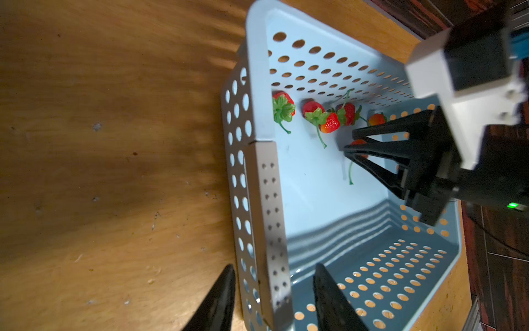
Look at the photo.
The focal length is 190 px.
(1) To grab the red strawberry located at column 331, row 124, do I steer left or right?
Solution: right
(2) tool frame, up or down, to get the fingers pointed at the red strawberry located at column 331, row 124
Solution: up
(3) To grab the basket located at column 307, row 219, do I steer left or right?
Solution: right
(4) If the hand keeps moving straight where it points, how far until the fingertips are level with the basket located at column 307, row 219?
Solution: ~9.6 cm
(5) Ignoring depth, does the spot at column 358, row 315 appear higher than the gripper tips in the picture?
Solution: no
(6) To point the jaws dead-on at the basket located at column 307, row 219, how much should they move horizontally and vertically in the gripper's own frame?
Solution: right by 4.5 cm and down by 5.6 cm
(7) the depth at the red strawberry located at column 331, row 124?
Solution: ~20.7 cm
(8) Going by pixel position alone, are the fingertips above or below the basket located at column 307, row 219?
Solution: below
